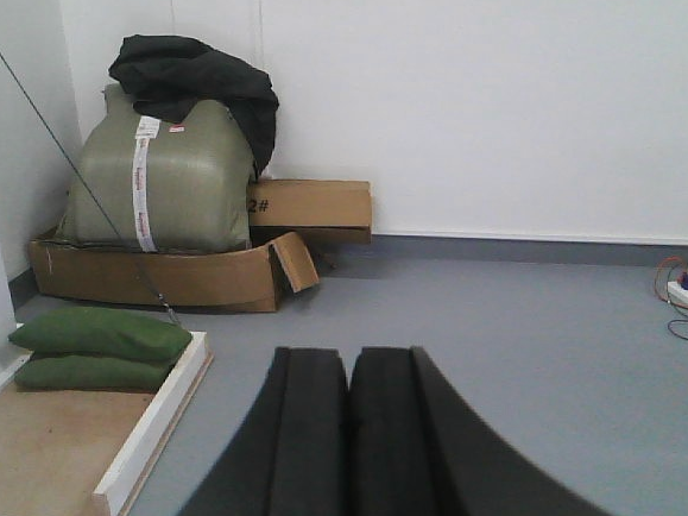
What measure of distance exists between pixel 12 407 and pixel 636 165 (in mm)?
2247

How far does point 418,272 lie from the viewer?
7.804 feet

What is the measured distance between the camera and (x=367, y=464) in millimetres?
96

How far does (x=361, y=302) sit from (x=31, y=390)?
1.06 m

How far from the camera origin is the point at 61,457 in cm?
139.4

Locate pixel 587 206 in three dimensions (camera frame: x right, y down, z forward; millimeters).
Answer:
(979, -208, 2359)

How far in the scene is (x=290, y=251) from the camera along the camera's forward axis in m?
2.08

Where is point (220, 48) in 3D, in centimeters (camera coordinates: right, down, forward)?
(-48.0, -81.8, 227.1)

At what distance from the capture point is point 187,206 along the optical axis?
6.271 ft

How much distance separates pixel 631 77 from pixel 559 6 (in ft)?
1.25

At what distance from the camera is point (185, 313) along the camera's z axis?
2063mm

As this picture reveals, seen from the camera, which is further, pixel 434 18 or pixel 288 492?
pixel 434 18

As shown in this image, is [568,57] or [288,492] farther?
[568,57]

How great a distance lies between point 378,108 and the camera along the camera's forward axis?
2299 mm

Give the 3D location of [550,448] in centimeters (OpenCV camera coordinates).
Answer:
(49.5, 45.7, 143.3)

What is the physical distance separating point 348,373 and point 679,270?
5.021 feet

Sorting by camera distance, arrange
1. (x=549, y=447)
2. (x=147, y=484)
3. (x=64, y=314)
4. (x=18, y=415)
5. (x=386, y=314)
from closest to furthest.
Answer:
(x=147, y=484)
(x=549, y=447)
(x=18, y=415)
(x=64, y=314)
(x=386, y=314)

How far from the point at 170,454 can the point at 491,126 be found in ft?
5.35

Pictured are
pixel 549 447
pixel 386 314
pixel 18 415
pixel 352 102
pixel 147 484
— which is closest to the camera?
pixel 147 484

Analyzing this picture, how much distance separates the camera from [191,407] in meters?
1.58

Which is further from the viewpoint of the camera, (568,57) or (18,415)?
(568,57)

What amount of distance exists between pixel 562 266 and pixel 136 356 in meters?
1.70

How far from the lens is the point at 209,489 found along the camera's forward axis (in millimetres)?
87
